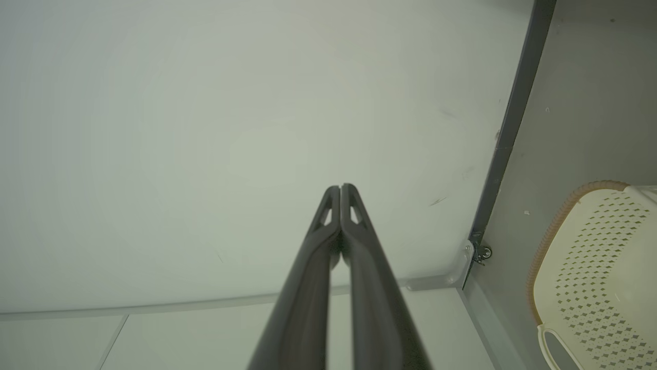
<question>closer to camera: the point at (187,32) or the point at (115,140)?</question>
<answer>point at (187,32)</answer>
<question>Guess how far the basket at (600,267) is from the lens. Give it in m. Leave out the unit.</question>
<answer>0.407</answer>
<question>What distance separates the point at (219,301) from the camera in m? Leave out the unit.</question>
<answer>0.883</answer>
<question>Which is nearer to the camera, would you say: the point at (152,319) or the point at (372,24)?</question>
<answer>point at (372,24)</answer>
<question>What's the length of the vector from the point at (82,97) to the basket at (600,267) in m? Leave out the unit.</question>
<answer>1.017</answer>
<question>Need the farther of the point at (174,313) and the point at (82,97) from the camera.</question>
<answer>point at (174,313)</answer>
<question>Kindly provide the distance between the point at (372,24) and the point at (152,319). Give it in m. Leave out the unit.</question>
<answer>1.084</answer>
